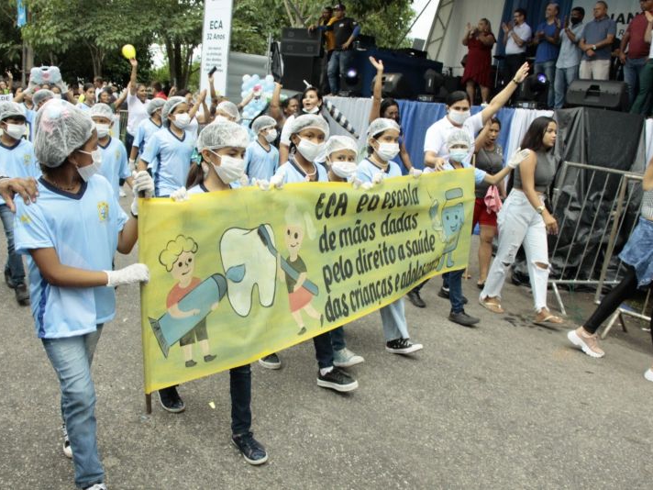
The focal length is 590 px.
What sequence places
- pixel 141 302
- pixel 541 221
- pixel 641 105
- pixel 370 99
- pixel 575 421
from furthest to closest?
pixel 370 99 → pixel 641 105 → pixel 541 221 → pixel 575 421 → pixel 141 302

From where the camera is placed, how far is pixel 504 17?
14.1 meters

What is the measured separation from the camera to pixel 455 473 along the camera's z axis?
3326 millimetres

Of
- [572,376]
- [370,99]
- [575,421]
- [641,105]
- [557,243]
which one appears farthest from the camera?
[370,99]

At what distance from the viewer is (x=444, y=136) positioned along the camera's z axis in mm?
6027

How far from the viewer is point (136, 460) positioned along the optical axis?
3152 mm

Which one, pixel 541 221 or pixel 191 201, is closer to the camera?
pixel 191 201

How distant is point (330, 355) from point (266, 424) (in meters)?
0.75

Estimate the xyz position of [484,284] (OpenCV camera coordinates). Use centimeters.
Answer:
(182, 46, 682)

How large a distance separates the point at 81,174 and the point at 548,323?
5.13 meters

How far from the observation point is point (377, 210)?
14.6ft

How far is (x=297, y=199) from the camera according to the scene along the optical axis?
373cm

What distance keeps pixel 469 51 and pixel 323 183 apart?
10525mm

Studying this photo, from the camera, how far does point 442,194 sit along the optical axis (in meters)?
5.16

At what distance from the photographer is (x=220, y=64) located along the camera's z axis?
40.7ft

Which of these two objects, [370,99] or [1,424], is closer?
[1,424]

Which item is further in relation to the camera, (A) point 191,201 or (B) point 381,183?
(B) point 381,183

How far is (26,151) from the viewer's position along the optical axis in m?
5.55

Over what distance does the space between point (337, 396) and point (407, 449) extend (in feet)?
2.39

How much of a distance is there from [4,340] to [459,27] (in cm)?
1401

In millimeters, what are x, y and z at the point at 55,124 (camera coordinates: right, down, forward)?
(-1136, -506, 2451)

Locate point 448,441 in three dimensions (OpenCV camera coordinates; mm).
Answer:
(748, 1211, 3637)

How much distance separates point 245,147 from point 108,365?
6.72ft
